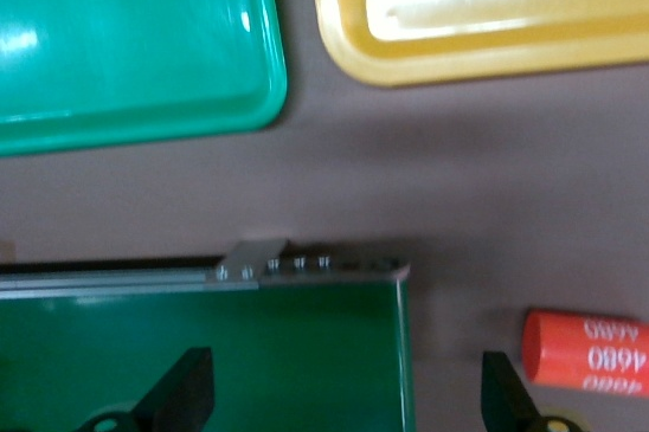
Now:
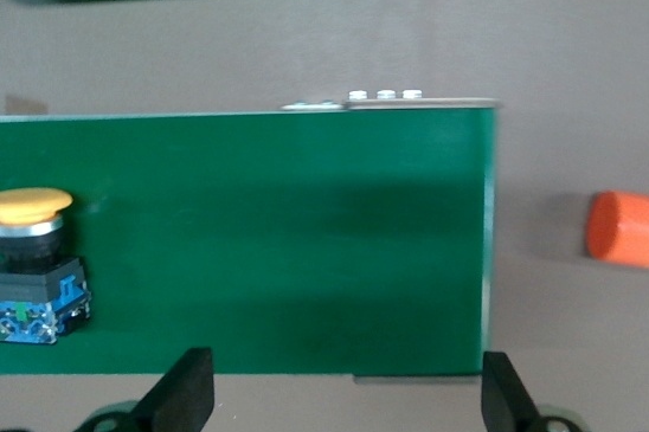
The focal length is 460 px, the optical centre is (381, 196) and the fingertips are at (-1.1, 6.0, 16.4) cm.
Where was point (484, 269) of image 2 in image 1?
[404, 415]
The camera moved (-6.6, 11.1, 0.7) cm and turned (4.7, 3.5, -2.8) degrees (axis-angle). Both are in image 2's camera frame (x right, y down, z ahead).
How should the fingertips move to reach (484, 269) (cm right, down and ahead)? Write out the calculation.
Match in image 1: (404, 415)
Lens distortion: small
Corrected for the turn = (404, 415) rotated by (-4.7, -3.5, 2.8) degrees = (364, 463)
Shift in y = 463 − 269 = 194 px
Pixels from centre = 463 − 196 = 267 px
Depth = (focal length × move down − pixels from centre × move ahead) / shift = (460 × 11.1 − 267 × 0.7) / 194 = (5106 − 186.9) / 194 = 4919.1 / 194 = 25.4 cm
Right of the camera = (x − centre x) × depth / focal length = (484 − 381) × 25.4 / 460 = 5.7 cm
Down from the camera = (y − centre y) × depth / focal length = (269 − 196) × 25.4 / 460 = 4.0 cm
From the fingertips = (right, down, depth) − fingertips = (5.7, 4.0, 25.4) − (-1.1, 6.0, 16.4) = (6.8, -2.0, 9.0) cm
Between the fingers? no
